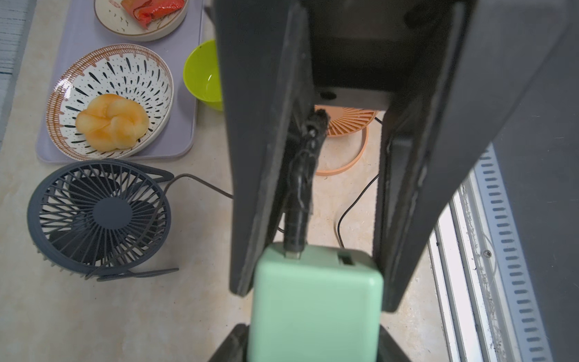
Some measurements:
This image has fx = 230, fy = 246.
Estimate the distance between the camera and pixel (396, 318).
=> ~0.295 m
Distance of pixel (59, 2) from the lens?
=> ~0.505 m
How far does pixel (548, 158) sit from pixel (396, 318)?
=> ~0.330 m
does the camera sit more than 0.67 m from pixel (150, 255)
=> No
